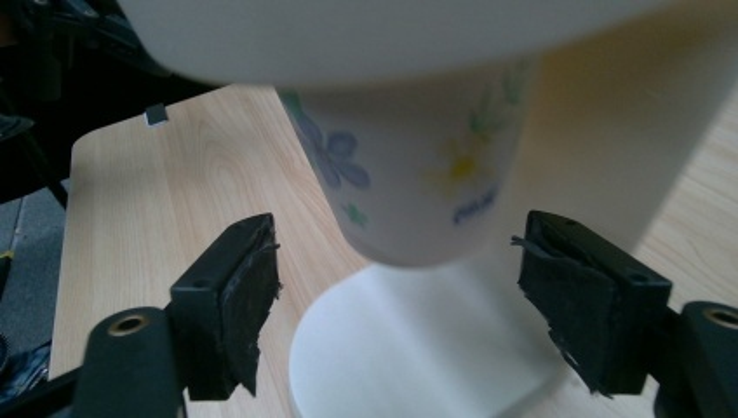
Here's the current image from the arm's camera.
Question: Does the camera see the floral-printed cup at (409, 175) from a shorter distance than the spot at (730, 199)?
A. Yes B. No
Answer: A.

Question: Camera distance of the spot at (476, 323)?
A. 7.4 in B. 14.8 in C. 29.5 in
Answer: A.

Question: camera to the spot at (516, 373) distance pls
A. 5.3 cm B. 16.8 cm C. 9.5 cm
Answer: B.

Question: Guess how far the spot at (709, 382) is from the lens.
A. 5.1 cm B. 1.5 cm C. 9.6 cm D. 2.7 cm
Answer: A.

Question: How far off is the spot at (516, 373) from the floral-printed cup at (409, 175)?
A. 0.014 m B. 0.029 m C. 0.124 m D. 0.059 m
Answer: C.

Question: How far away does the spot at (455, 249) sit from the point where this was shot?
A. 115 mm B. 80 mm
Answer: A.

